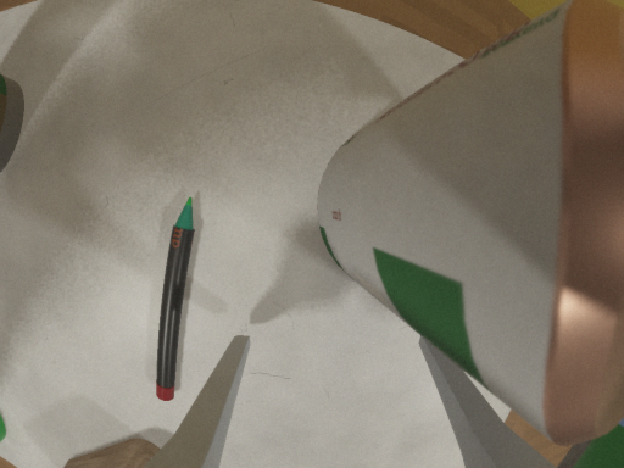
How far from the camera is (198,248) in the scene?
11.3 centimetres

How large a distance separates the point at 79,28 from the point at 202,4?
71 mm

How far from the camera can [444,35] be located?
122 millimetres

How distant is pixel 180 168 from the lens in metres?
0.108

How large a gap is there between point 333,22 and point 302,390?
0.586 feet

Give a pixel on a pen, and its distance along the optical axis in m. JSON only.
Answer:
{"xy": [173, 302], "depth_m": 0.105}

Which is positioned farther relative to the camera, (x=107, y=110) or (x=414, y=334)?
(x=414, y=334)

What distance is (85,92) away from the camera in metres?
0.095

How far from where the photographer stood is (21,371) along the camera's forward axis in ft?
0.323

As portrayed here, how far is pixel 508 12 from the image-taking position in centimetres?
12.8

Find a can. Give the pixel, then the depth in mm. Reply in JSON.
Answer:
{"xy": [503, 217], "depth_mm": 23}

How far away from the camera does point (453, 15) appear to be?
12.2 centimetres

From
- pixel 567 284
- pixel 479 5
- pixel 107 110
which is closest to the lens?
pixel 567 284

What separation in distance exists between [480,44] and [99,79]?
207mm

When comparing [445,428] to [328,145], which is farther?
[445,428]

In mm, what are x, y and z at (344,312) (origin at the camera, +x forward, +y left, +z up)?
(127, -15, -35)

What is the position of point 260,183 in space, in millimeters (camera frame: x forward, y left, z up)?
(115, 21, 21)

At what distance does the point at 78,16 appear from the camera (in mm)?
87

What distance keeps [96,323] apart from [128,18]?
0.492 feet
